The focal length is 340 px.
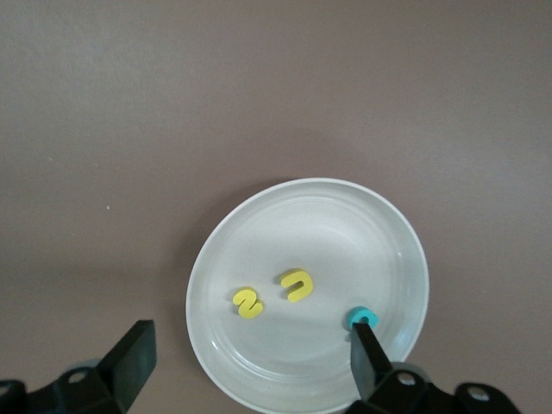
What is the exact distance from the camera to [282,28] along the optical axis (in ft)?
0.849

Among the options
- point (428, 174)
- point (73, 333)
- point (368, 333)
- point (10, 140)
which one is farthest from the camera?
point (428, 174)

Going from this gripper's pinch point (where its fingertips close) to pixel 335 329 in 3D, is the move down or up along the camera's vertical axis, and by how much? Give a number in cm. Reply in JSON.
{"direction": "down", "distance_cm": 4.7}

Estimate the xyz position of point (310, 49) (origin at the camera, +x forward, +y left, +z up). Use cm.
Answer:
(26.4, -2.5, 12.6)

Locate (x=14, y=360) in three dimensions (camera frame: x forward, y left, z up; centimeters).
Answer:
(25.8, 20.5, -11.9)

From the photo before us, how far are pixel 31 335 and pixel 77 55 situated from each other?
0.707 feet

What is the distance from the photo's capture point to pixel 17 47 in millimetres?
231

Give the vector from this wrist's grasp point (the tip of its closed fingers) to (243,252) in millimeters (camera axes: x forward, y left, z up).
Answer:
(105, 17, 24)

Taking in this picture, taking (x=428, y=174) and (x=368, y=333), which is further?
(x=428, y=174)

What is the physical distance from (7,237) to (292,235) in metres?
0.215

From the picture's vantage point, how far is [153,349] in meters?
0.150

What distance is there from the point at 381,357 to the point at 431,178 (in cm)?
21.9

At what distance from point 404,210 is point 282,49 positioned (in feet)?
0.561

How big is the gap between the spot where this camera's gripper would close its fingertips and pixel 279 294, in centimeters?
11.8

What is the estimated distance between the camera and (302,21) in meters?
0.261

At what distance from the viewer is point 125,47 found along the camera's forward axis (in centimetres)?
24.2

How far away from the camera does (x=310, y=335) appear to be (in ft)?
0.952

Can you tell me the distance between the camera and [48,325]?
258mm

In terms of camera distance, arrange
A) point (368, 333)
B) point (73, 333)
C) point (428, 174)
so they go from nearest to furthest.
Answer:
1. point (368, 333)
2. point (73, 333)
3. point (428, 174)

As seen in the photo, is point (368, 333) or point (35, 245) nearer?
point (368, 333)

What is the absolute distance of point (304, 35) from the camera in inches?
10.32

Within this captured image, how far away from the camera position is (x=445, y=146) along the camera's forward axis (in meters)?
0.294

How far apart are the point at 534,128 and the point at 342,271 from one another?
223 millimetres

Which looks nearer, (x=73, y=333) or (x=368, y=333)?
(x=368, y=333)

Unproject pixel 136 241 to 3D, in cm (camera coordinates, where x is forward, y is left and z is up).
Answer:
(26.1, 11.1, -2.6)

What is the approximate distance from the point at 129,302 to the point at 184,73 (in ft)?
0.604

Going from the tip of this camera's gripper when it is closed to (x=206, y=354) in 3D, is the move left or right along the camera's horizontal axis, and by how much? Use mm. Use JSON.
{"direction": "left", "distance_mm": 46}
